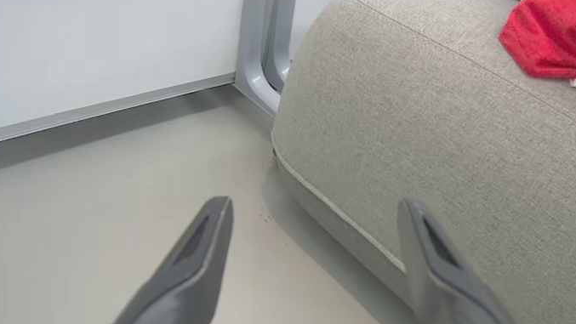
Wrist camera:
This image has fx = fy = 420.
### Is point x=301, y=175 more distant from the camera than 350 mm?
yes

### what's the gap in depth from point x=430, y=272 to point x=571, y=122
The additional distance from the camera to point x=571, y=122, beyond point x=430, y=272, is 239 mm.

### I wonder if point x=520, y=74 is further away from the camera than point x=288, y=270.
no

